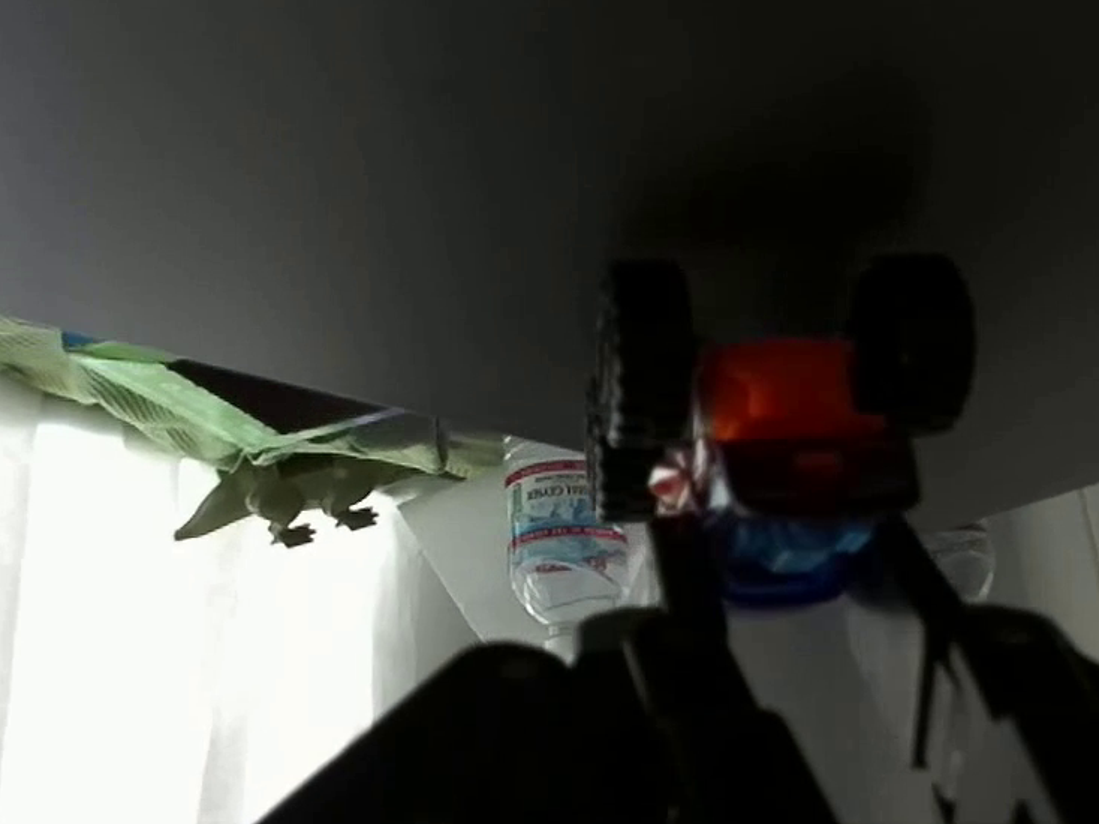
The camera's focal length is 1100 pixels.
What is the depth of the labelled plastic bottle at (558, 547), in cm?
56.8
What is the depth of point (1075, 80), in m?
0.136
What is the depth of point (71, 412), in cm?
69.3
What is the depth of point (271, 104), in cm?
13.2
